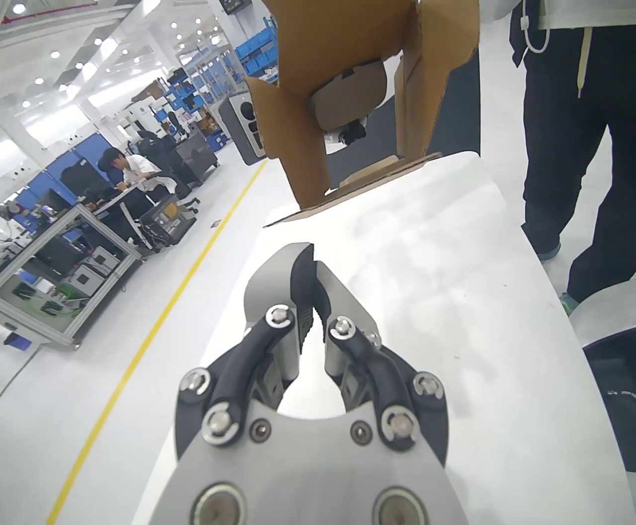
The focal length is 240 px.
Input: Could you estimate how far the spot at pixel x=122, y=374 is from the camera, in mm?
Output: 1621 millimetres.
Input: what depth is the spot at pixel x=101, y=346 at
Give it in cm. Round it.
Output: 200 centimetres.
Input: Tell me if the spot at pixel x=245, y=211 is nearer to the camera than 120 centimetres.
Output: No.
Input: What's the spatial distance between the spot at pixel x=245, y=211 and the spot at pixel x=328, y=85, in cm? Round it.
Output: 258 centimetres.
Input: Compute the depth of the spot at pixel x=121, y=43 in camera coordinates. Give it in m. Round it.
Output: 4.84 metres.
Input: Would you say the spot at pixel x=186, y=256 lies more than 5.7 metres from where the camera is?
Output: No.
